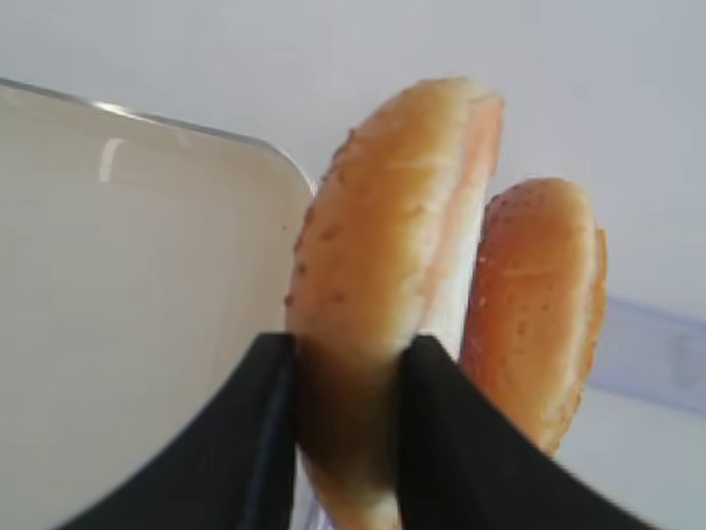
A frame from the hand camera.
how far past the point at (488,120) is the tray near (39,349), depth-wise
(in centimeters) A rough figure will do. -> ~15 centimetres.
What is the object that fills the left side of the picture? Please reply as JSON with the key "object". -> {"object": "cream tray"}
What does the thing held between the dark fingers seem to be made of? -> It looks like baked bread, though it could be a realistic imitation.
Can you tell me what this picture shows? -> A dark two-fingered gripper is holding a golden-brown bun over a pale surface, with another bun-like piece beside it and a cream tray to the left.
